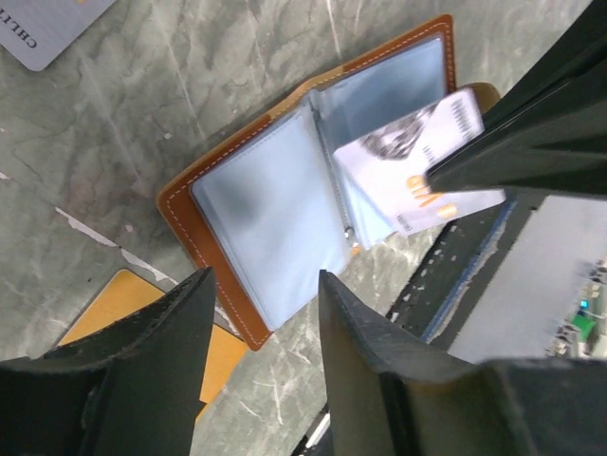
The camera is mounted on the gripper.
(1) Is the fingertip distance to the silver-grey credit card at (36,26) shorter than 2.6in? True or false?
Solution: False
